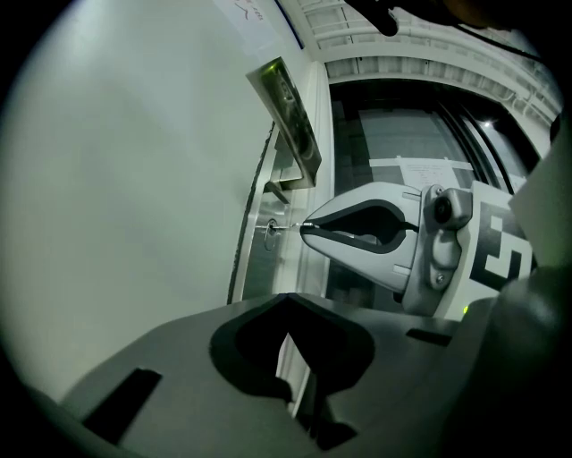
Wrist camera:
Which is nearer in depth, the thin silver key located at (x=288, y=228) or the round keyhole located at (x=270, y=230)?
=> The round keyhole, by the look of it.
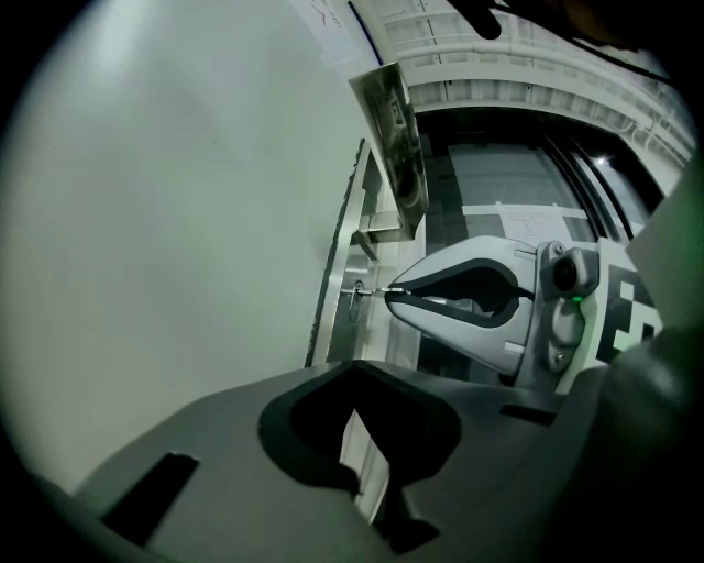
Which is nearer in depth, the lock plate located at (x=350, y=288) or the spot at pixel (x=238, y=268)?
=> The spot at pixel (x=238, y=268), by the look of it.
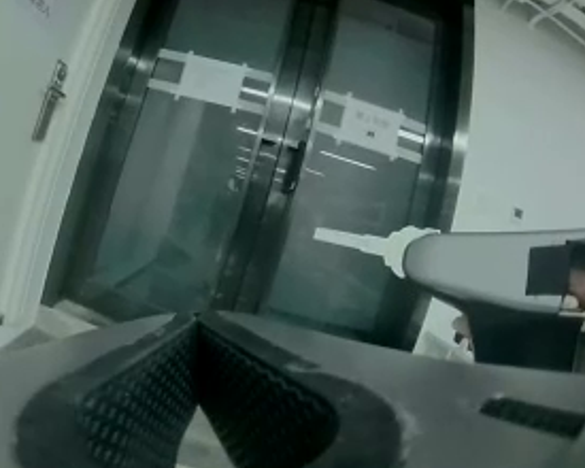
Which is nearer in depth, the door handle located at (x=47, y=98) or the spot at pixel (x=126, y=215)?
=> The door handle located at (x=47, y=98), by the look of it.
